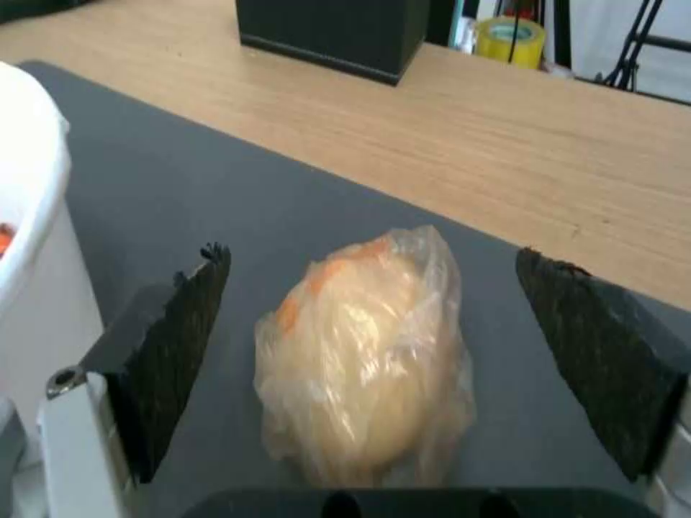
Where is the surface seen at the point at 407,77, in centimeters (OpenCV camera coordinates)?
(6.5, -14.0, 36.3)

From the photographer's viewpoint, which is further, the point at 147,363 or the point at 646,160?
the point at 646,160

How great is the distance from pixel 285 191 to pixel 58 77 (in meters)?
0.26

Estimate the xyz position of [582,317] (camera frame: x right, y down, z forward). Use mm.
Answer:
(64, 12, 95)

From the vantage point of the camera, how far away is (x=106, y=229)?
22.3cm

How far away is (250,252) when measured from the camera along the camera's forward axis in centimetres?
21.6

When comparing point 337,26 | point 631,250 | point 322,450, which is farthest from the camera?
point 337,26

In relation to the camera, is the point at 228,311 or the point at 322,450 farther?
the point at 228,311

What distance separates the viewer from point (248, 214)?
235 millimetres

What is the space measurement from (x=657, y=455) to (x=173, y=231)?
0.772ft

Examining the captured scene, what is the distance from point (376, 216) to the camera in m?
0.24

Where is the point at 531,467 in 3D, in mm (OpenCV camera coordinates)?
(81, 69, 151)

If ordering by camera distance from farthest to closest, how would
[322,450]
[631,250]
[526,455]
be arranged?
1. [631,250]
2. [526,455]
3. [322,450]

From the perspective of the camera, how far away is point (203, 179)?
25.4 cm

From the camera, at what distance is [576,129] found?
1.046 feet

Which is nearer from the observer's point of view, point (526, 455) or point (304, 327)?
point (304, 327)

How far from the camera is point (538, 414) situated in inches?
6.47

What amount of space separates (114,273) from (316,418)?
0.16 meters

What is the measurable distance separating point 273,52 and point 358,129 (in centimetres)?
16.0

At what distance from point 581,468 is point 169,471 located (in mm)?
176

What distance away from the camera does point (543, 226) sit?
0.24 meters

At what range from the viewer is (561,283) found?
0.10m

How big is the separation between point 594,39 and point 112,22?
2.61 meters
